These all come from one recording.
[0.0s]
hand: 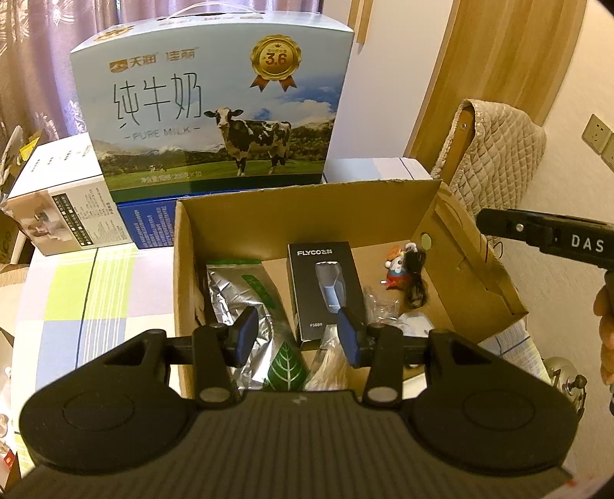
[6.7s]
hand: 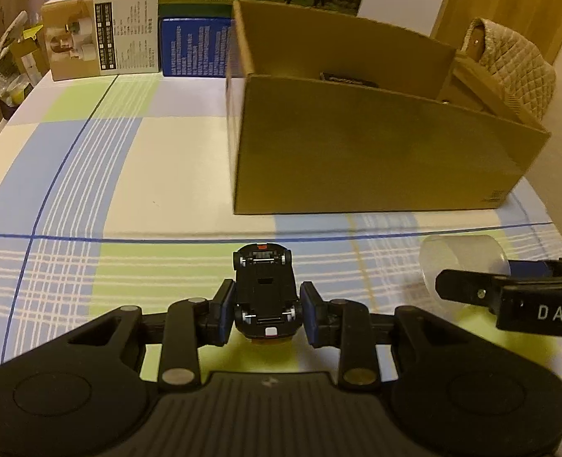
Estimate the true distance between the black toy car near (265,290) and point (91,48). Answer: Approx. 16.7 inches.
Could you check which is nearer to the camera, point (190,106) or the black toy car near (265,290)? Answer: The black toy car near (265,290).
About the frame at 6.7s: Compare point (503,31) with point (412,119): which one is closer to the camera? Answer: Point (412,119).
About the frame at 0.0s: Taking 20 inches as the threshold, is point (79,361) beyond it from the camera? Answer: No.
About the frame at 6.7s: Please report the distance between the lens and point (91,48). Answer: Approx. 12.9 inches.
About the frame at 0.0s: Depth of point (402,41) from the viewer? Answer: Approx. 20.3 inches.
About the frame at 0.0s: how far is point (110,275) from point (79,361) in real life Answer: Approx. 5.2 inches.
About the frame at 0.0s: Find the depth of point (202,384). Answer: Approx. 2.5 inches.
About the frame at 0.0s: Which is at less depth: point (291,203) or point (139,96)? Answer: Point (139,96).
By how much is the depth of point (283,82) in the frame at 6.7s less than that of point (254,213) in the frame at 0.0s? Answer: 5.7 inches.
